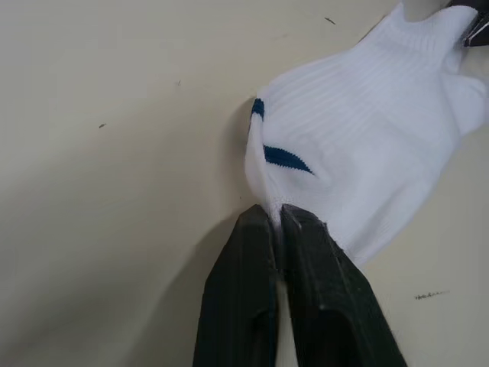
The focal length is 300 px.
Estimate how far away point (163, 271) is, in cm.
8.6
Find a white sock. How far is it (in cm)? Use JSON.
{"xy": [357, 130], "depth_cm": 12.8}
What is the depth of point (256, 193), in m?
0.099
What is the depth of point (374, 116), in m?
0.138
